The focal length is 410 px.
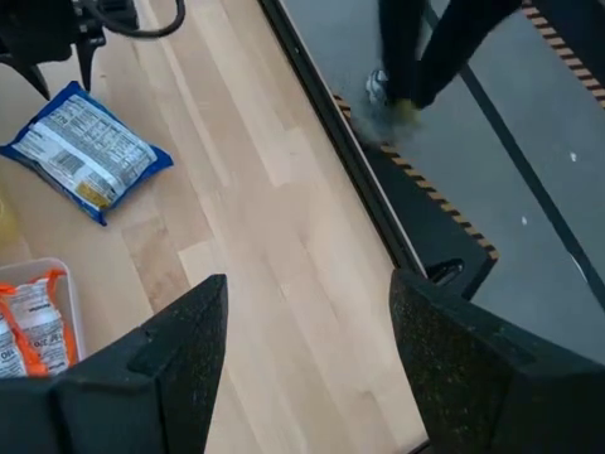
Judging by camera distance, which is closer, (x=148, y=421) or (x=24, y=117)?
(x=148, y=421)

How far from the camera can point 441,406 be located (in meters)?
0.083

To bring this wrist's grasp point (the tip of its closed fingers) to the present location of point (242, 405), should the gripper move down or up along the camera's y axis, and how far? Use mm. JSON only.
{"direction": "down", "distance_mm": 174}

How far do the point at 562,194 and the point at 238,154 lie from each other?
1.813m

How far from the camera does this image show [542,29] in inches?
83.58

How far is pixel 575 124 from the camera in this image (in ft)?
6.587

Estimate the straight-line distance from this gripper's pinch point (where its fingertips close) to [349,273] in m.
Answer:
0.409

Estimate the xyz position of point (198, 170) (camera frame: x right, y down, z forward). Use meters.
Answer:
(-0.128, -0.069, 0.489)

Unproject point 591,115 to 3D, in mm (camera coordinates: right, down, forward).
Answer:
(1381, -535, 2057)

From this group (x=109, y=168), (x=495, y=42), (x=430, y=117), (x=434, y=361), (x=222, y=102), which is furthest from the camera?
(x=495, y=42)

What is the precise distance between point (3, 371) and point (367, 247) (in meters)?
0.404

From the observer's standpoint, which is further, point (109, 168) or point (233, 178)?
point (233, 178)

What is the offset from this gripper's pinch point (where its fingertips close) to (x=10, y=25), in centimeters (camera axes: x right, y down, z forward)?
(-24.7, -18.8, 21.1)

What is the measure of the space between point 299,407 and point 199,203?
25.9 centimetres

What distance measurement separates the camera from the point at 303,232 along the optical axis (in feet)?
1.669

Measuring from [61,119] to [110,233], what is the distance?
13.5 cm

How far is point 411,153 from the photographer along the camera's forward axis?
1.662m

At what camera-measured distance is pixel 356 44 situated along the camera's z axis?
1743 millimetres

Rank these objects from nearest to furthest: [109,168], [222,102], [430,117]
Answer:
1. [109,168]
2. [222,102]
3. [430,117]

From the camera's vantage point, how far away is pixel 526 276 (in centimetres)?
167.7

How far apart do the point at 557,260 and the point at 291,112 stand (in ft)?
5.339

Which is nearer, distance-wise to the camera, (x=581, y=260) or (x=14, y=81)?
(x=14, y=81)

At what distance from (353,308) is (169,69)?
382 mm

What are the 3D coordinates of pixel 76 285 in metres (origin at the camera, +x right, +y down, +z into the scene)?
(-0.241, 0.063, 0.415)

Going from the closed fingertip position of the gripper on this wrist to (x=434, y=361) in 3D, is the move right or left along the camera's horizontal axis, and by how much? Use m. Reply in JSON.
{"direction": "right", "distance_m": 0.025}

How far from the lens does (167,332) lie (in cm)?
7.0

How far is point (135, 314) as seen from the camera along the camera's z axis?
16.77 inches
